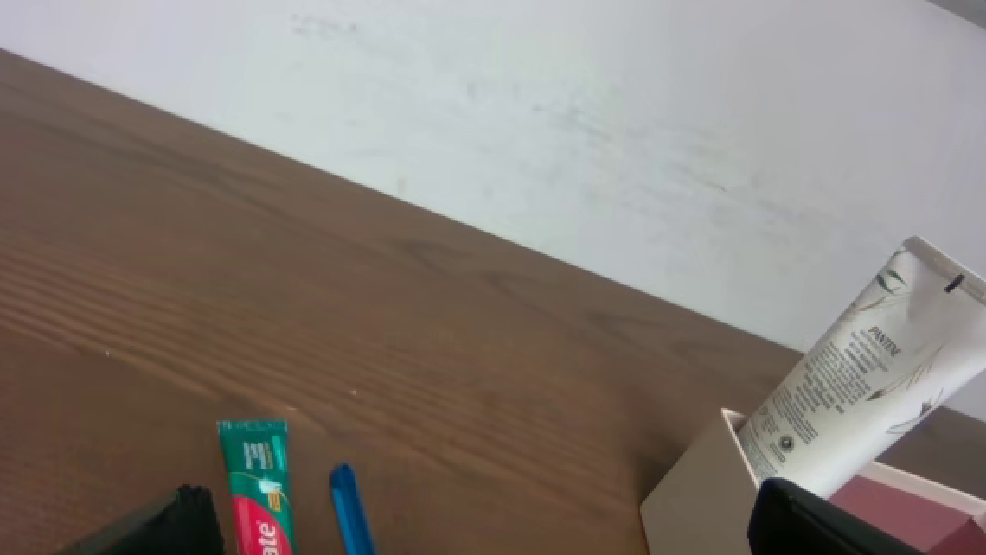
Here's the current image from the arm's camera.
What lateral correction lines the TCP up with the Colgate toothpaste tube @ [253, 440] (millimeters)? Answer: Left by 110 mm.
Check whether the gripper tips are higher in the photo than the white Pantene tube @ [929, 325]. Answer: No.
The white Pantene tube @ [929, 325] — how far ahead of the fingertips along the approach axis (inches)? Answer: 5.6 in.
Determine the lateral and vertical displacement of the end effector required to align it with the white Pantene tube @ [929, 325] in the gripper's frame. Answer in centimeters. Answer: Right by 19.8 cm and down by 3.8 cm.
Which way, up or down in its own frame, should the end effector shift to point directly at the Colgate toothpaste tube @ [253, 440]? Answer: Down.
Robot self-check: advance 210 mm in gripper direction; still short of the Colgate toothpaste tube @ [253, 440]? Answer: No.
